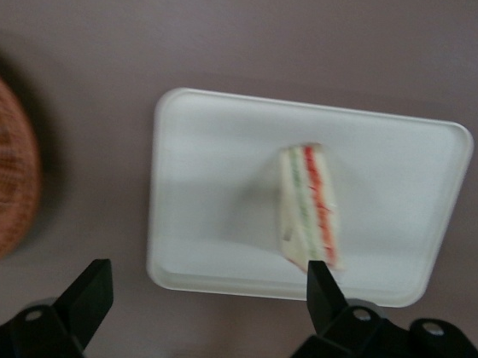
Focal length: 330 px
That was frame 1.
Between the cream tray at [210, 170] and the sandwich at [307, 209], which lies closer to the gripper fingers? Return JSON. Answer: {"result": "sandwich"}
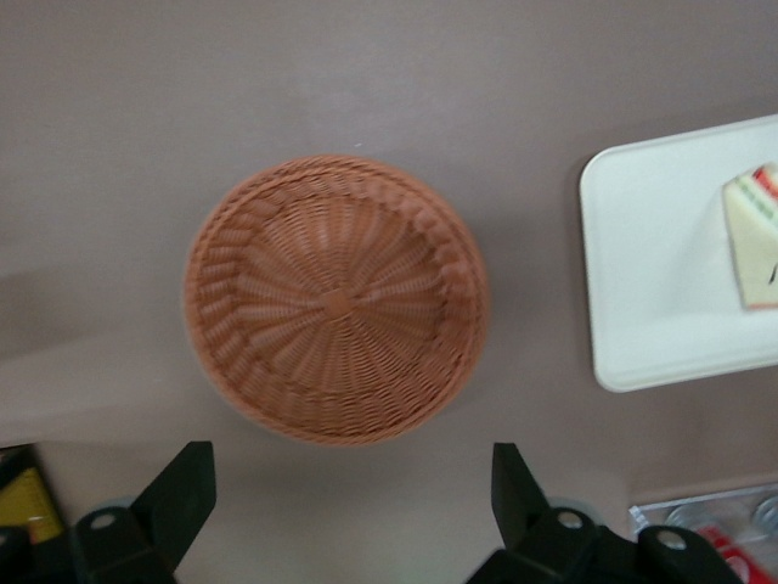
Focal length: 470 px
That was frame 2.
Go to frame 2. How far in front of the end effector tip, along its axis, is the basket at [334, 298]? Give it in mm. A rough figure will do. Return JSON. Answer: {"result_mm": 333}
